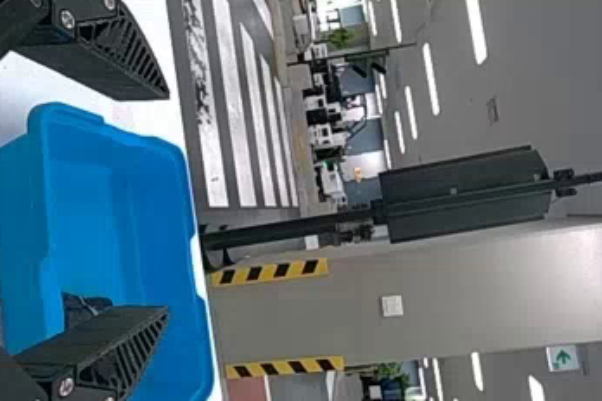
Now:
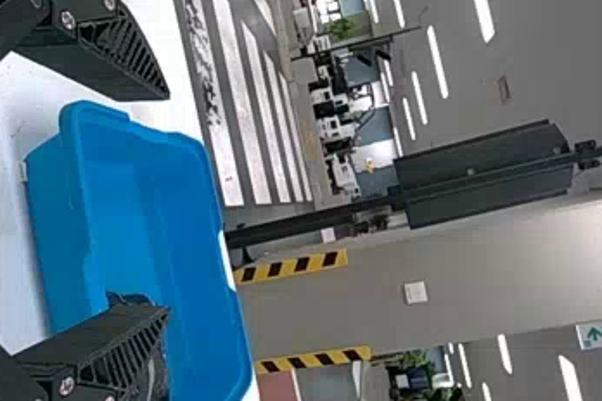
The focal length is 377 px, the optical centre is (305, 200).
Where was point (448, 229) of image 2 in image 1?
[429, 244]
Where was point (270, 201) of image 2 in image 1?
[256, 204]
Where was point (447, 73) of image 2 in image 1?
[439, 91]
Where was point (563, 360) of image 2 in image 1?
[532, 380]
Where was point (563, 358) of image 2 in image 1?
[532, 379]
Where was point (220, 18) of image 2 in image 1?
[219, 18]
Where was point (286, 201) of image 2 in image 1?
[271, 205]
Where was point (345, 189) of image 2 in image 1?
[332, 197]
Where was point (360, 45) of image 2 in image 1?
[357, 56]
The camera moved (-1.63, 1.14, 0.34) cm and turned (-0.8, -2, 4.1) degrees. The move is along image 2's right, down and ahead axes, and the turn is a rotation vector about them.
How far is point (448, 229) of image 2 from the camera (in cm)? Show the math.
Same point in image 1: (429, 244)
Lens distortion: small
Without the rotation = (429, 244) rotated by (0.8, 2, -4.1) degrees = (446, 230)
Parallax in x = 446 − 448 = -2 px, too small to triangulate
Depth by eye ≈ 238.7 cm
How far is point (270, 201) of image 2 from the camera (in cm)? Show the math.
Same point in image 1: (256, 204)
Lens distortion: small
Without the rotation = (256, 204) rotated by (0.8, 2, -4.1) degrees = (270, 202)
Parallax in y = 202 − 201 = 1 px, too small to triangulate
Depth by eye ≈ 403.1 cm
